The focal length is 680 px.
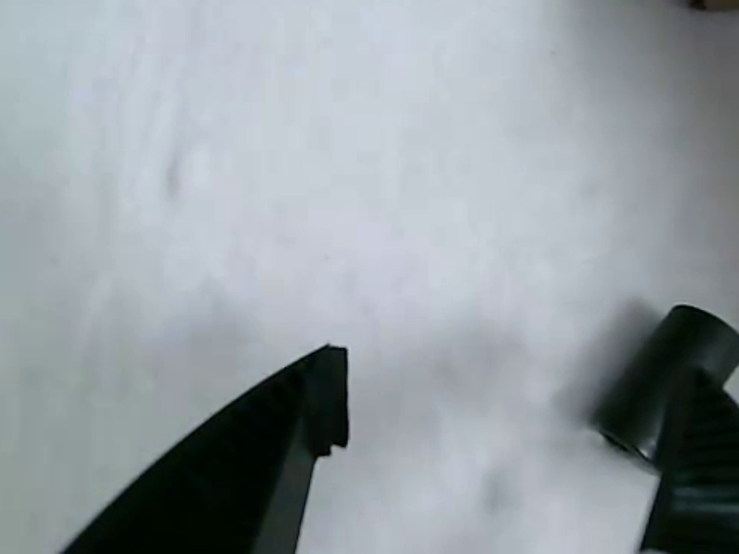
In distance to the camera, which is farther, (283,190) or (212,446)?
(283,190)

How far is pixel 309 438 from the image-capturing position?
11.5 cm

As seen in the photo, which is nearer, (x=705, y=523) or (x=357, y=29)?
(x=705, y=523)

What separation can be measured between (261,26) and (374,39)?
0.033m

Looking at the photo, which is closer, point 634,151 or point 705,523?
point 705,523

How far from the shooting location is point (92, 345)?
0.172m

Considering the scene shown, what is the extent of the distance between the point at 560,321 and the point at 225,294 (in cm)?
8.3

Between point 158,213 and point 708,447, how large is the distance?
5.48 inches

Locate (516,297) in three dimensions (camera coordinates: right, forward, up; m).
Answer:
(0.036, 0.165, -0.005)

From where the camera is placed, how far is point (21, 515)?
0.528 feet

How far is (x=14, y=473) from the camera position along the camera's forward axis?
0.164 metres

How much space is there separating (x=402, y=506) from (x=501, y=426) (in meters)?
0.029

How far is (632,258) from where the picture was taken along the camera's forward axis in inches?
6.50

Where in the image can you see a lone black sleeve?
(672, 378)

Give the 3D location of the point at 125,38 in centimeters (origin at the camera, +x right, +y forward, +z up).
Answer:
(-7.1, 19.8, 6.9)

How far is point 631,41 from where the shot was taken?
0.182 m

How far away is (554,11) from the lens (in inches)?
7.38

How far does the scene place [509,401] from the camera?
0.518ft
